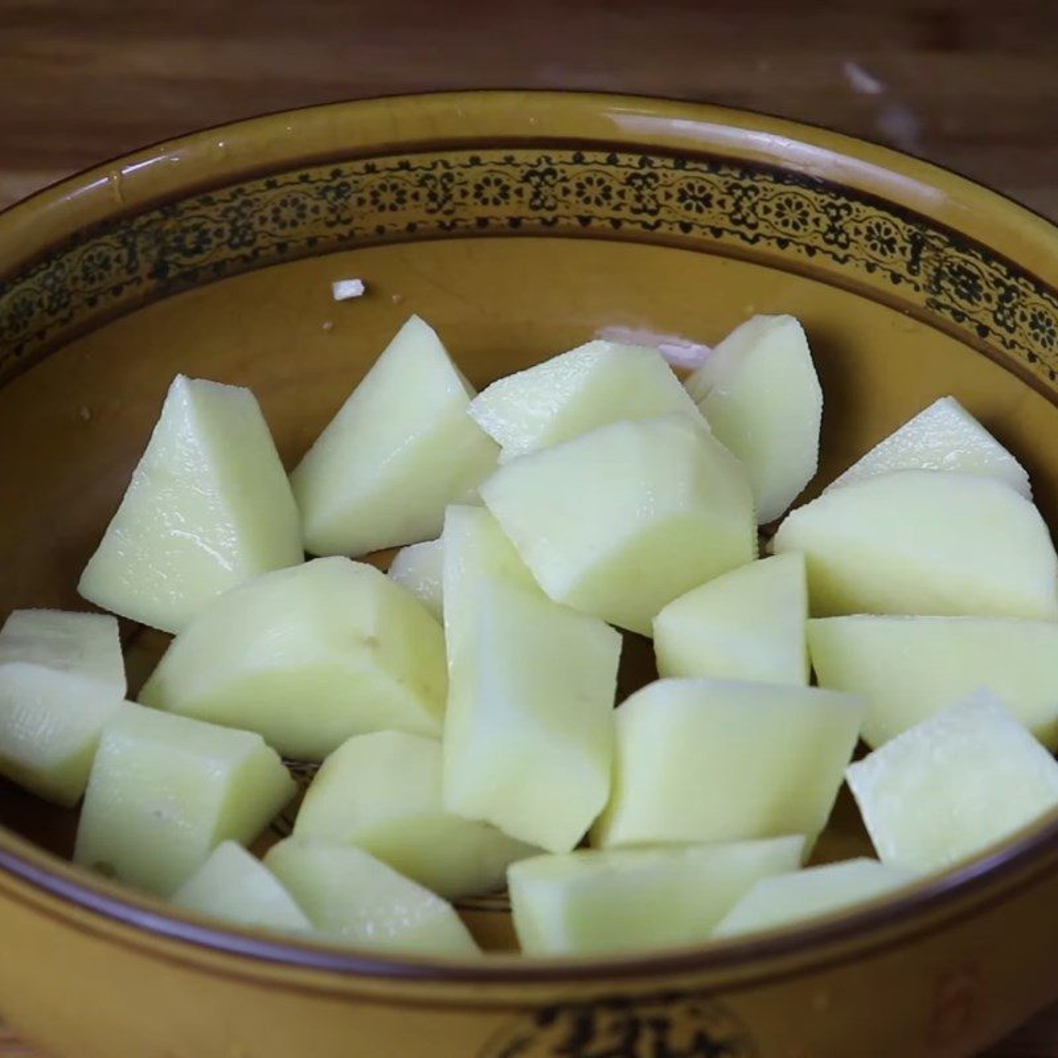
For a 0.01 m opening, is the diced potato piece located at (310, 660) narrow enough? no
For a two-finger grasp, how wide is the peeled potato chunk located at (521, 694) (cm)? 2.5
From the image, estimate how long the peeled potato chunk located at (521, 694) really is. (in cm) 5.0
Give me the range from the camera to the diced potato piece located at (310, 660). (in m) 0.360
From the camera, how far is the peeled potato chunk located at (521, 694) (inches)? 13.6
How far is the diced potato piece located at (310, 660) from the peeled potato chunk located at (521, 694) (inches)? 1.4
